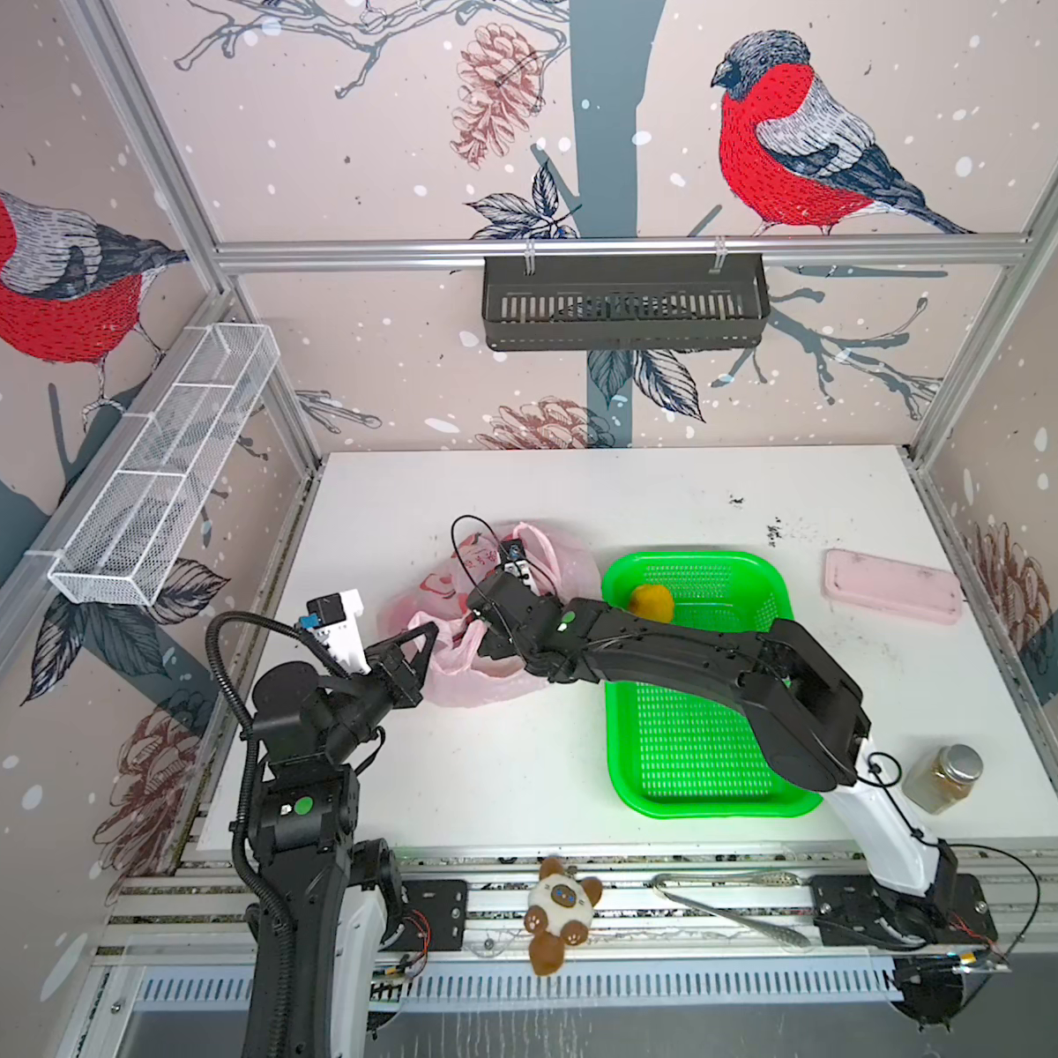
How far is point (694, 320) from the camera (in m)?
1.09
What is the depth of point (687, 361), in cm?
115.4
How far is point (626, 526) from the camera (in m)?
1.15
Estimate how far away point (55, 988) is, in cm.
67.5
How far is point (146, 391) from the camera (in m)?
0.82
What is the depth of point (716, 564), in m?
0.98
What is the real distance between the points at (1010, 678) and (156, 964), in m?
1.19
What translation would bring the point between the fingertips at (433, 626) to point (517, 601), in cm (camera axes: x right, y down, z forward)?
10.6, -3.7, -5.6
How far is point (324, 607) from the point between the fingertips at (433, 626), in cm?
13.6
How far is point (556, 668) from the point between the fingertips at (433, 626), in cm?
18.1
